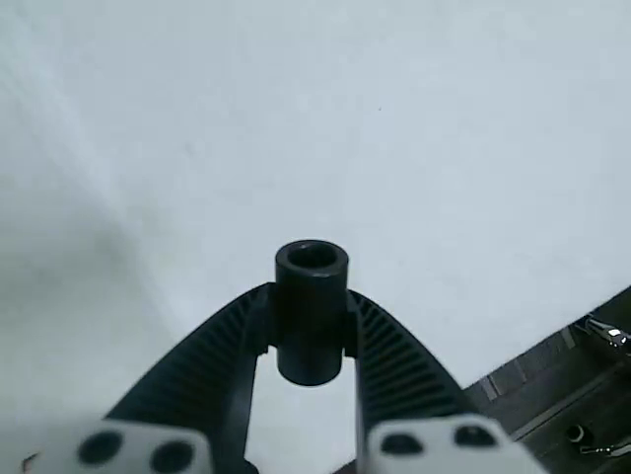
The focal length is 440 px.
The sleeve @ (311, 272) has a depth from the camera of 12.0 centimetres.
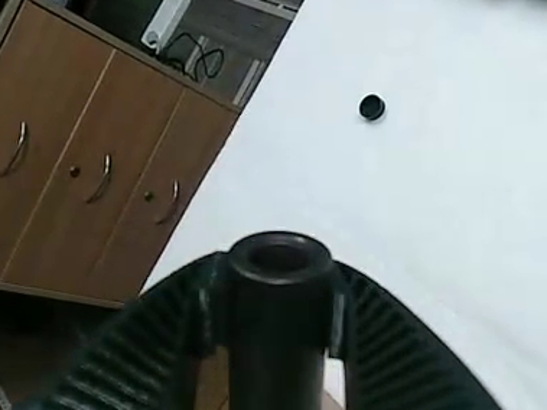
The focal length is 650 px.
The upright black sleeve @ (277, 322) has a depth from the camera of 12.5 centimetres.
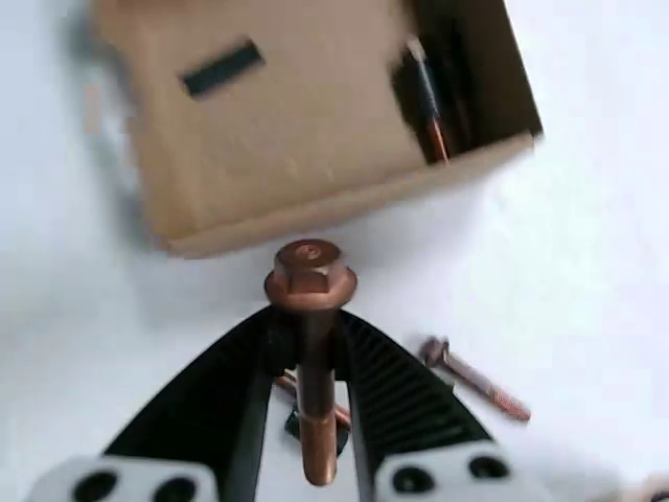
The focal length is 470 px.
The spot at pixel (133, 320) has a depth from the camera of 29.3 centimetres.
